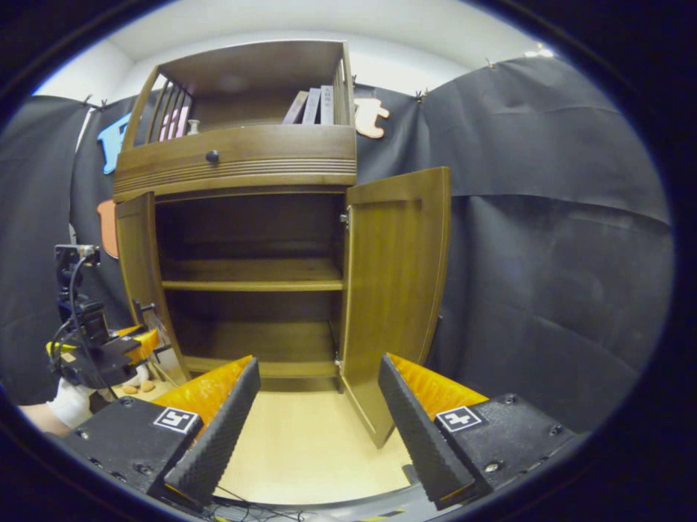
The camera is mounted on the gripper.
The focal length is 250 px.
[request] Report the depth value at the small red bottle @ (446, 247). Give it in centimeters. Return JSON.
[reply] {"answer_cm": null}
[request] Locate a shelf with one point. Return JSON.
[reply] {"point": [252, 272]}
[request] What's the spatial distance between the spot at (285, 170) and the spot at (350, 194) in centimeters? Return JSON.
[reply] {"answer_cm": 13.5}
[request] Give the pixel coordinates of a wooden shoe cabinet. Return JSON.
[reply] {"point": [232, 155]}
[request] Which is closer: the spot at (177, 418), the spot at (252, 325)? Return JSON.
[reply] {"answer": "spot at (177, 418)"}
